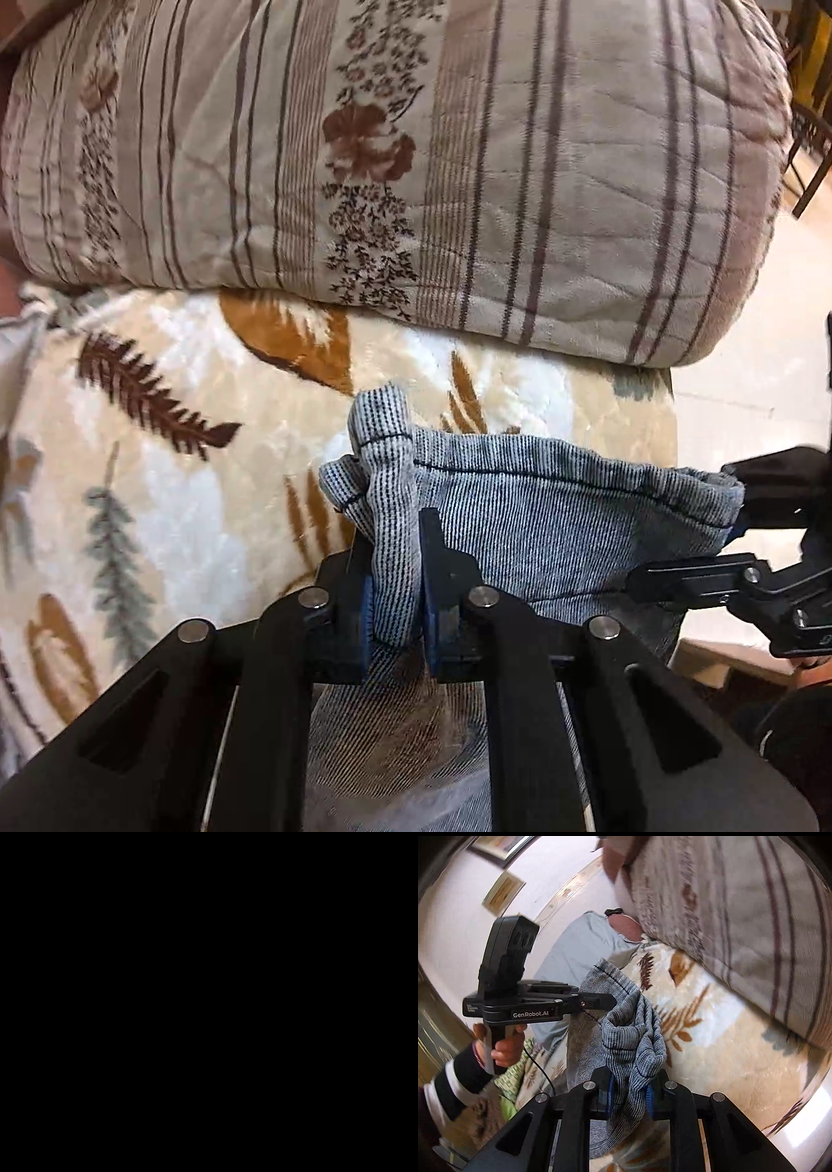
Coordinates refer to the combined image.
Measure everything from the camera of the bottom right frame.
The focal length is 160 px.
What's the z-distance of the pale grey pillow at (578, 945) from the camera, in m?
It's 0.606 m away.
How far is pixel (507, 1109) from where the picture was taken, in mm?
It's 524 mm away.
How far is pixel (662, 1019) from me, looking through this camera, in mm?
Pixel (662, 1019) sits about 223 mm away.
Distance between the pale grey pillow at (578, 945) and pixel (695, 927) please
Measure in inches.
roughly 21.2 in
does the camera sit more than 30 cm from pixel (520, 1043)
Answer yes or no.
no
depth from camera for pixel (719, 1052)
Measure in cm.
I'd estimate 12.7 cm.
